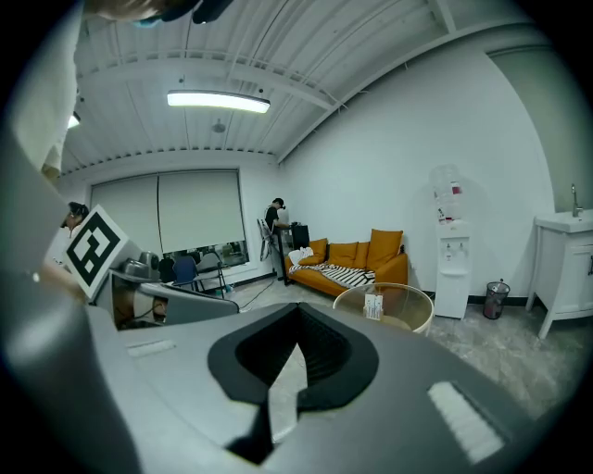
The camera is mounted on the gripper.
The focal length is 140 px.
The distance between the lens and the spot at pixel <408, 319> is 0.574 m.
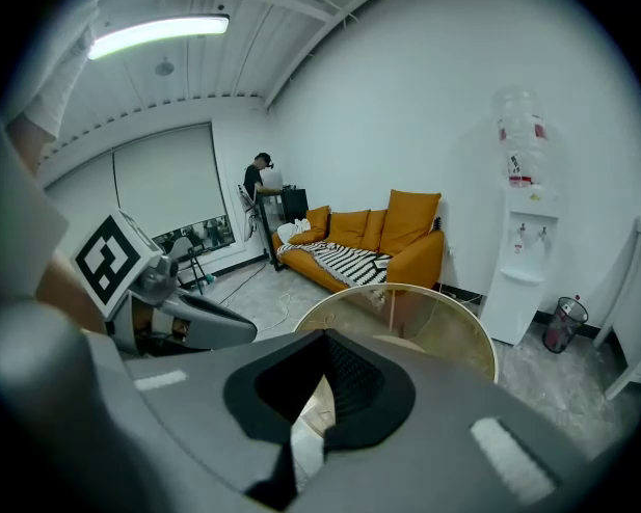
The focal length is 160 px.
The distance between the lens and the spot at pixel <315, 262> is 1.232 m.
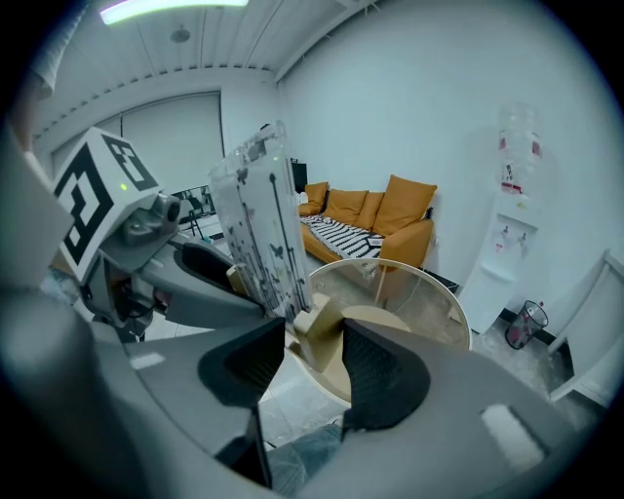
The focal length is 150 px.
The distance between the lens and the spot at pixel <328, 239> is 1.074 m.
